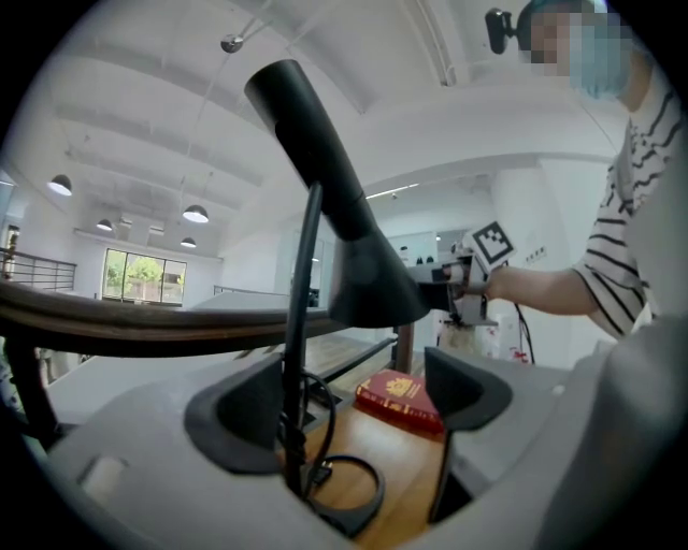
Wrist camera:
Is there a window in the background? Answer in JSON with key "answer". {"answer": "yes"}
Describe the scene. A black lamp with a cone-shaped part stands in front of the camera, between two dark gripper jaws, with a red item lying on a wooden surface behind it. On the right, a person in a face mask reaches toward a device with a black-and-white square marker. The background is a bright white room with hanging lights and a window.
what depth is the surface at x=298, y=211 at 7.4 feet.
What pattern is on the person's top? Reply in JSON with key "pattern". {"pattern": "stripes"}
